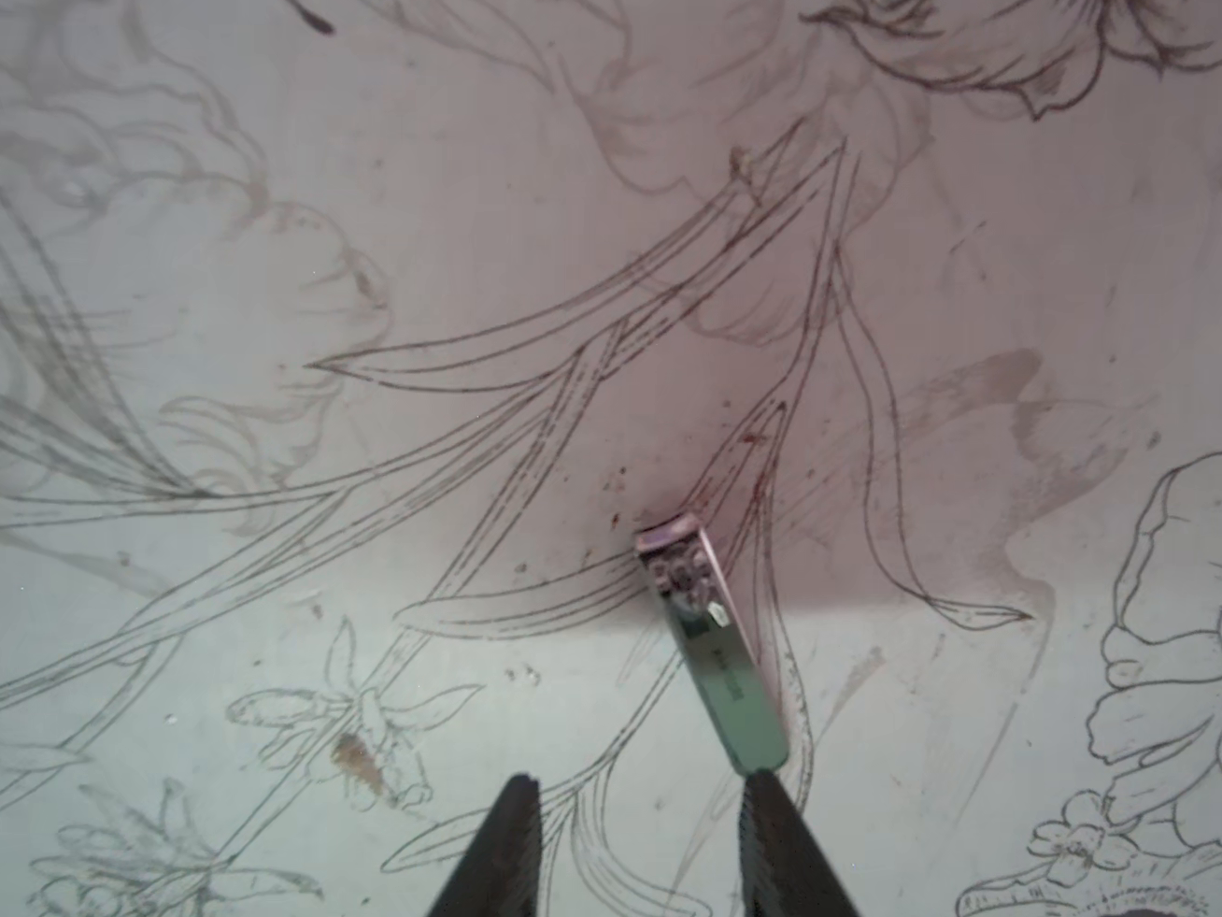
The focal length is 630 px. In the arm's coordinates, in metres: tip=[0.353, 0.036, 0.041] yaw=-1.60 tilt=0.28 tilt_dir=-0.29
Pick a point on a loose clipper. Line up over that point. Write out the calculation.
Loose clipper: at (703, 642)
Where the gripper would land: (635, 696)
Gap right in the image: about 0.013 m
Gap up in the image: about 0.012 m
Image right, in the arm's axes = (cos(yaw), sin(yaw)) = (cos(-1.60), sin(-1.60)) = (-0.029, -1.000)
Image up, in the arm's axes = (-sin(yaw), cos(yaw)) = (1.000, -0.029)
Move = gap right * image right + gap up * image up = 0.013 * (-0.029, -1.000) + 0.012 * (1.000, -0.029) = (0.012, -0.013) m
Goal = tip + move = (0.353, 0.036) + (0.012, -0.013) = (0.365, 0.023) m
Distance to move = sqrt(0.012^2 + (-0.013)^2) = 0.018 m
Lined up before moving (within 0.02 m)? 0.018 < 0.02, so yes
